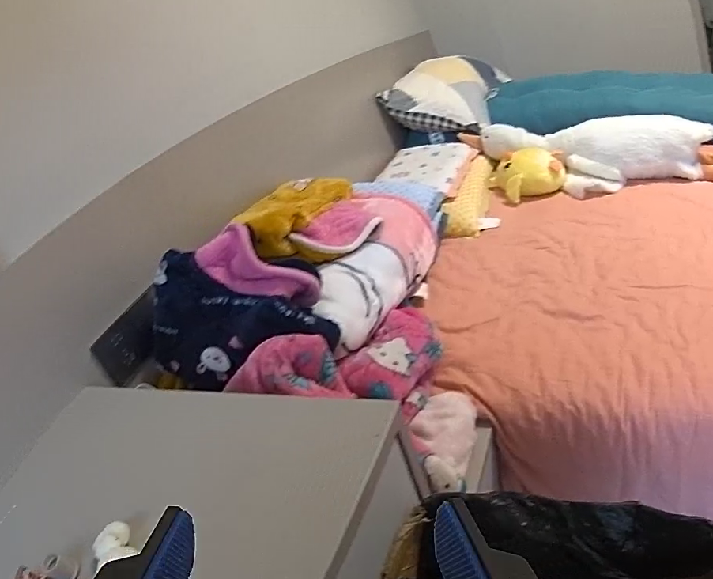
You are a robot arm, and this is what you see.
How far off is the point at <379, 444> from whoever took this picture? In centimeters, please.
roughly 37.2 centimeters
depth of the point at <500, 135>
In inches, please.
roughly 58.8 inches
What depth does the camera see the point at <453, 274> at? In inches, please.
roughly 42.9 inches
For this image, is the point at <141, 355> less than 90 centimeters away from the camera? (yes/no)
yes
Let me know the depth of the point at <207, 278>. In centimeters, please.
roughly 66.5 centimeters
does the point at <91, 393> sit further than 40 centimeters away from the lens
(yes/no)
yes
